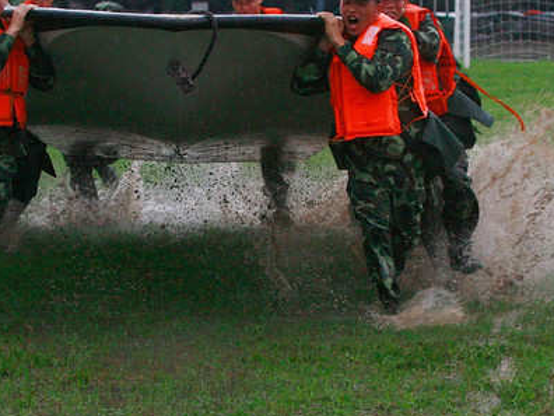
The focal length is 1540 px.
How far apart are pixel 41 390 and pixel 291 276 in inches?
112

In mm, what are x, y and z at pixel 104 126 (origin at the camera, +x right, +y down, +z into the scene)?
(-993, -467, 8880)

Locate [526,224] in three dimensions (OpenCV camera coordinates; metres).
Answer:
(1.52, 0.10, 9.31)

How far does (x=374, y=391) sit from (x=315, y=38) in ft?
7.62

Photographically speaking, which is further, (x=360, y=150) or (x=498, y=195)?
(x=498, y=195)

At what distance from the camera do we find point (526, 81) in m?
19.2

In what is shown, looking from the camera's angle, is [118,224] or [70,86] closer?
[70,86]

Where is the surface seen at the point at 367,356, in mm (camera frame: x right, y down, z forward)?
(387, 635, 6607)

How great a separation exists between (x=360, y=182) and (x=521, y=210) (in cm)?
236

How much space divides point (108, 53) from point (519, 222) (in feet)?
9.61

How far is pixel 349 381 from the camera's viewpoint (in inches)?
241

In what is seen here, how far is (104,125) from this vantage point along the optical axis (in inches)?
348

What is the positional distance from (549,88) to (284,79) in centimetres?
1078

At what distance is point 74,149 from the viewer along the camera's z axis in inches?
390

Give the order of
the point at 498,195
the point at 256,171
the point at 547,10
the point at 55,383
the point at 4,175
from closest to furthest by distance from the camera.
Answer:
the point at 55,383 → the point at 4,175 → the point at 498,195 → the point at 256,171 → the point at 547,10

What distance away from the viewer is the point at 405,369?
6.37 meters

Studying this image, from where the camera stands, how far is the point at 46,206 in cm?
1111

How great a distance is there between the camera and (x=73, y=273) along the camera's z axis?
8.86m

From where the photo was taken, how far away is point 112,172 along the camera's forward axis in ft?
38.9

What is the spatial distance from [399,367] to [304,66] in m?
2.00

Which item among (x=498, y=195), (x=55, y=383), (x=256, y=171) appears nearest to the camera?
(x=55, y=383)

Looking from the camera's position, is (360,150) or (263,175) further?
(263,175)

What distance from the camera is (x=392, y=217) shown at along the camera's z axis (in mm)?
7956
